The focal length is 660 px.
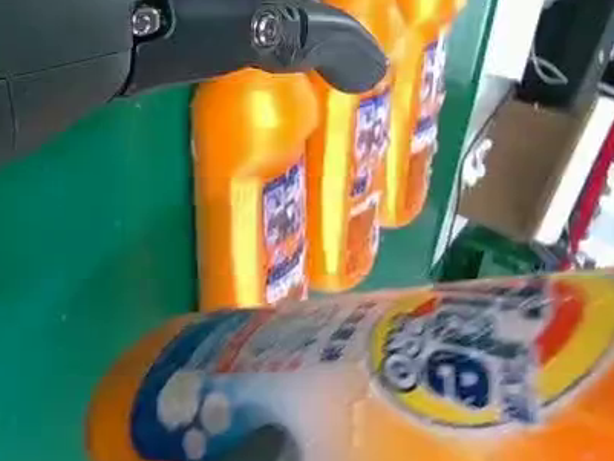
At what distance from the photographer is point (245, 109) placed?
368 mm

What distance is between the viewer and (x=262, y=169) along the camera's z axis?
0.388m

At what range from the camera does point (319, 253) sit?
0.547 metres

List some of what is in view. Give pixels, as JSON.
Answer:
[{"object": "held bottle", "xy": [501, 398]}]

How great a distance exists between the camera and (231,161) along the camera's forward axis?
1.246 ft

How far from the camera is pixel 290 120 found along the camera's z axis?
383 mm
